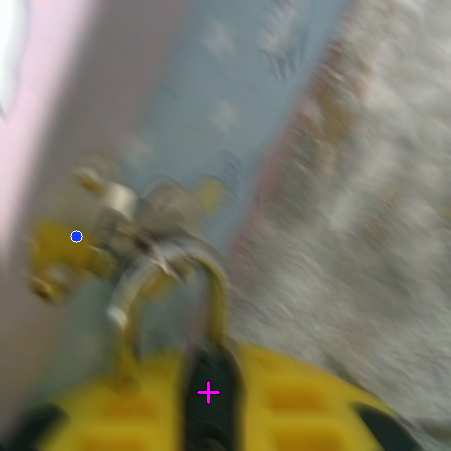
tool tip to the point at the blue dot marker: 2.3 inches
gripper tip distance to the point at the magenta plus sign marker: 0.8 inches
